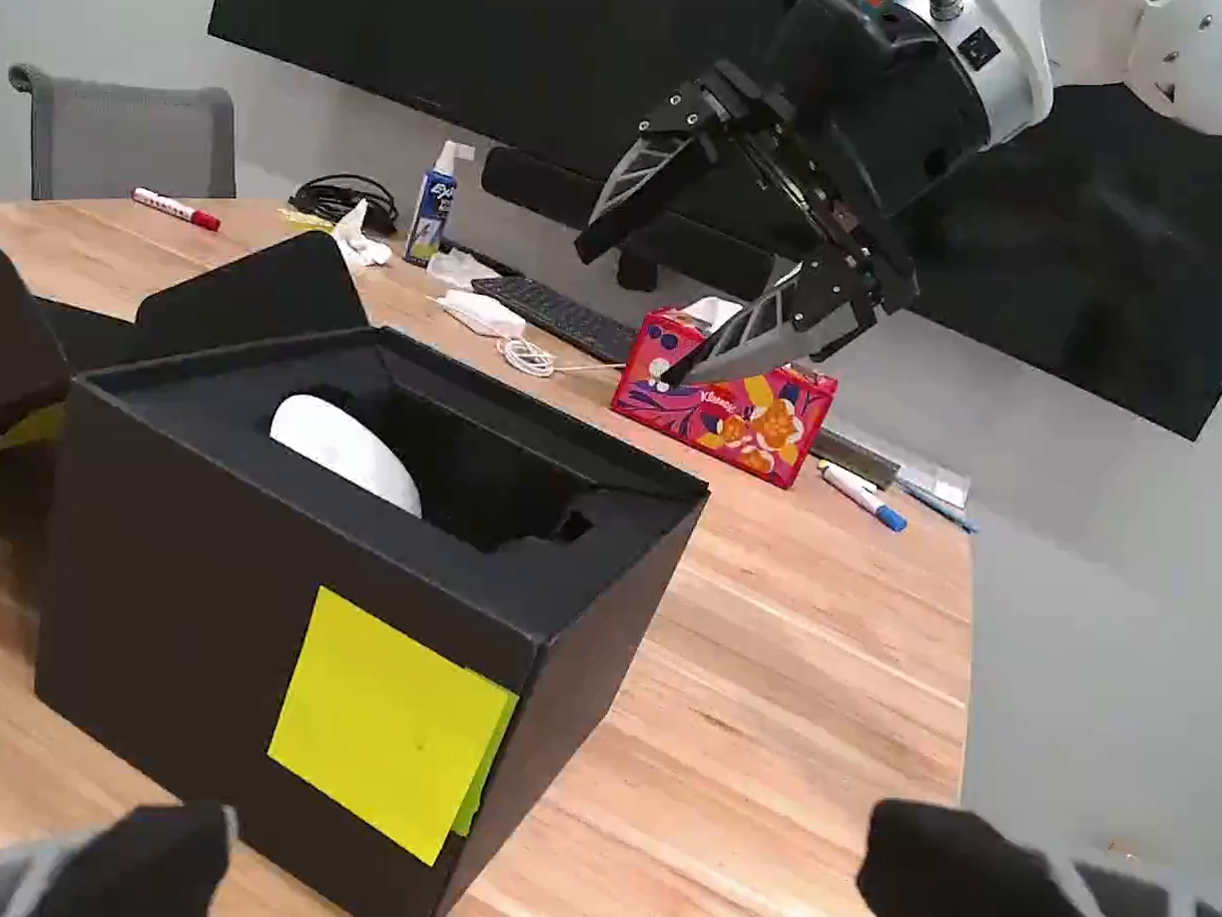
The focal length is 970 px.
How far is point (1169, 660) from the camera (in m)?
1.461
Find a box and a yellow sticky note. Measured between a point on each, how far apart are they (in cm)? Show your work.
Box: at (239, 630), depth: about 36.5 cm
Yellow sticky note: at (387, 746), depth: about 35.5 cm
Gap across the image: about 7.2 cm
Depth gap = 36.5 - 35.5 = 1.0 cm
Distance = sqrt(gap across the image^2 + depth gap^2) = sqrt(7.2^2 + 1.0^2) = 7.3 cm
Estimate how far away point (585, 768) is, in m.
0.518
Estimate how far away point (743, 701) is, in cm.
63.9
